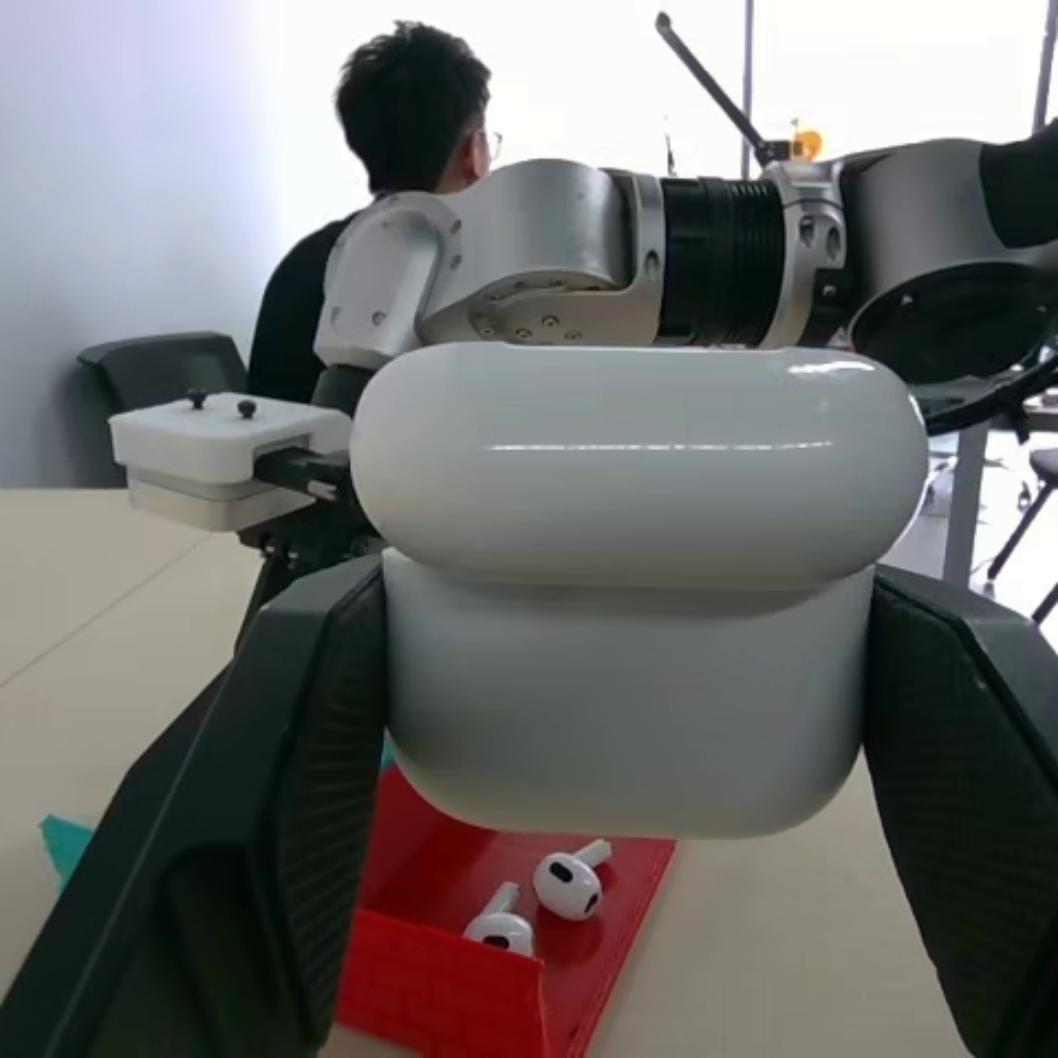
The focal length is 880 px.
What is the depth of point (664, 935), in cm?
28.2
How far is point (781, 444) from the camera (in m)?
0.077
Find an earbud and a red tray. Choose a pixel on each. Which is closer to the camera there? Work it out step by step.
Earbud: at (565, 880), depth ≈ 27.9 cm
Red tray: at (426, 990), depth ≈ 22.6 cm
Depths: 22.6 < 27.9
Closer: red tray
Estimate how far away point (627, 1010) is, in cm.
25.4
